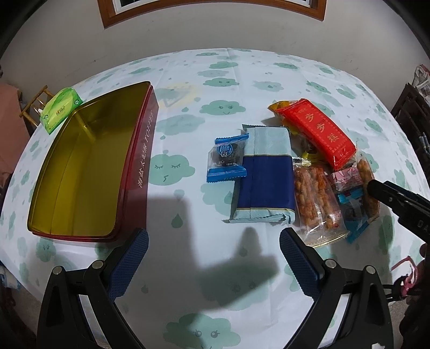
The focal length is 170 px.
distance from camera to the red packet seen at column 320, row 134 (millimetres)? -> 159 mm
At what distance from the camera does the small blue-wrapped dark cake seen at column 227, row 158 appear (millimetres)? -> 174 mm
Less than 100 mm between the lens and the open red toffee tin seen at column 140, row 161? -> no
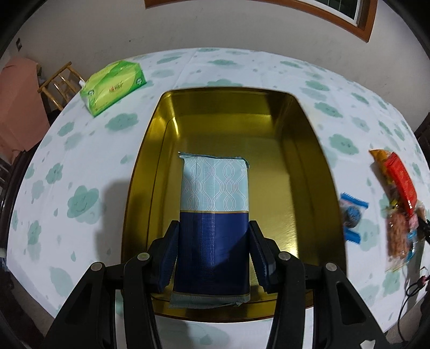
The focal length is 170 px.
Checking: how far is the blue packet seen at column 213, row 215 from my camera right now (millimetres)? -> 109 mm
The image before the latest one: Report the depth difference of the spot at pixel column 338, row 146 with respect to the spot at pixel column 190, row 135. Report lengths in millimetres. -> -61 mm
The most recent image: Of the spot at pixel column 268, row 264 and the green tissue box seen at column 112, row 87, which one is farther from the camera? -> the green tissue box seen at column 112, row 87
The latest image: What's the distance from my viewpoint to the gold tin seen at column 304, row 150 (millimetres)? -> 174 mm
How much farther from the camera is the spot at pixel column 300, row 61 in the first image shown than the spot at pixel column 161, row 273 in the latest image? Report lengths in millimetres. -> 313 mm
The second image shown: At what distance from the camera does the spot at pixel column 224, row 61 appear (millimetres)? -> 331 mm
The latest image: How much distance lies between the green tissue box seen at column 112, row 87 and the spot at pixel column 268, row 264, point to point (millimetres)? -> 358 mm
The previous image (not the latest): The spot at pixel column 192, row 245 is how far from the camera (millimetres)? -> 146 mm
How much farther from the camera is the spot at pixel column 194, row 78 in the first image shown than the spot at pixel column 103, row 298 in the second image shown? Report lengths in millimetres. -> 251 mm
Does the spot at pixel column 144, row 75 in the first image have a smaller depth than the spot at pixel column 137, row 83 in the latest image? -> no
